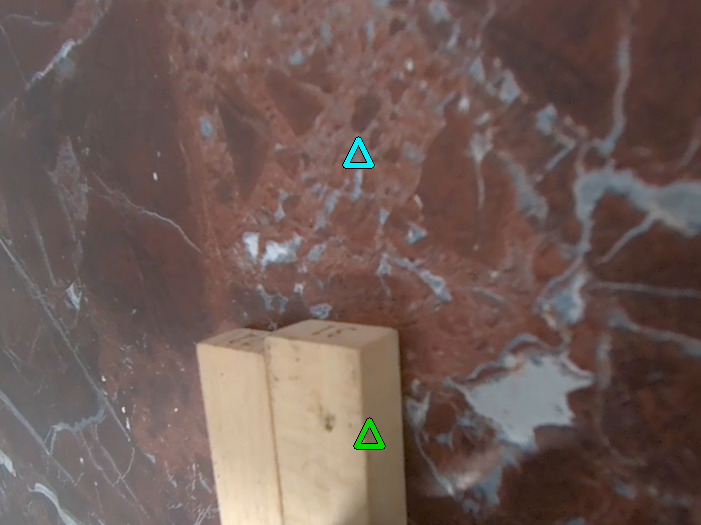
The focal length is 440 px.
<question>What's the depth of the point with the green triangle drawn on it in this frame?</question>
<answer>8.2 cm</answer>
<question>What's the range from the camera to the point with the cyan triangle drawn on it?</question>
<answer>9.2 cm</answer>
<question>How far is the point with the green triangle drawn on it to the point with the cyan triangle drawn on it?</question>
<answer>5.2 cm</answer>
